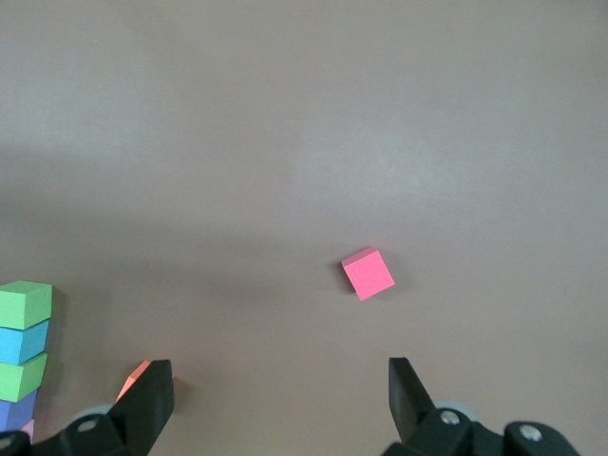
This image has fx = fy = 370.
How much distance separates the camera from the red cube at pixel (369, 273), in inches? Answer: 22.3 in
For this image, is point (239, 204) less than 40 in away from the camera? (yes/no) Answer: yes
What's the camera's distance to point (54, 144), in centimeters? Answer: 62.8 cm
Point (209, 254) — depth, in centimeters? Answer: 63.4 cm
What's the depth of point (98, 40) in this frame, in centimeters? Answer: 60.7 cm
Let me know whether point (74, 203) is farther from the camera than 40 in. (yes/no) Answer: no
